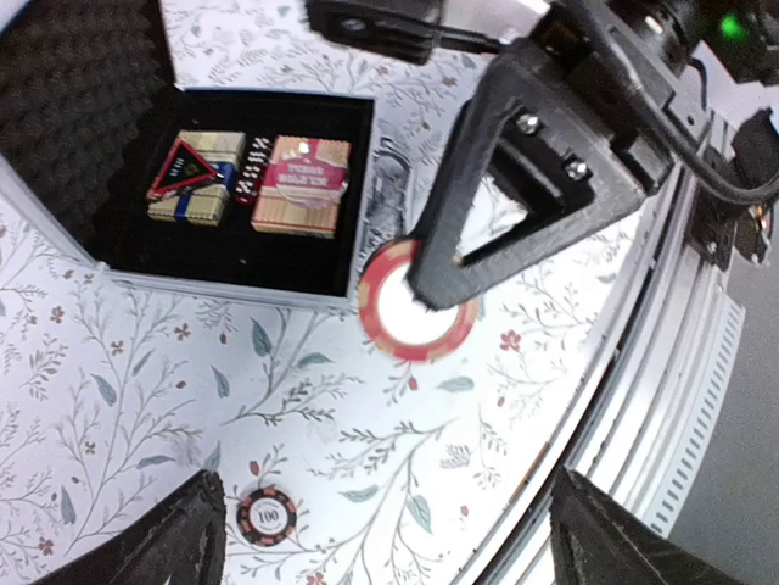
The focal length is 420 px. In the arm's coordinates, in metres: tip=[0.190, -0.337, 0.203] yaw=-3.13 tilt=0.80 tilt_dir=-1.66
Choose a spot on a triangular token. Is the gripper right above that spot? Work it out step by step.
Triangular token: at (185, 170)
Going straight down, the gripper lands at: (360, 456)
Offset right in the picture ≈ -0.150 m
Offset up in the picture ≈ 0.215 m
Picture right, in the arm's axes = (cos(yaw), sin(yaw)) = (cos(-3.13), sin(-3.13)) = (-1.000, -0.012)
Picture up, in the arm's axes = (-sin(yaw), cos(yaw)) = (0.012, -1.000)
Move = offset right * picture right + offset up * picture up = -0.150 * (-1.000, -0.012) + 0.215 * (0.012, -1.000) = (0.153, -0.213) m
New position = tip + move = (0.190, -0.337) + (0.153, -0.213) = (0.343, -0.550) m
Distance to move = sqrt(0.153^2 + (-0.213)^2) = 0.262 m
Lined up (within 0.02 m)? 0.262 >= 0.02, so no
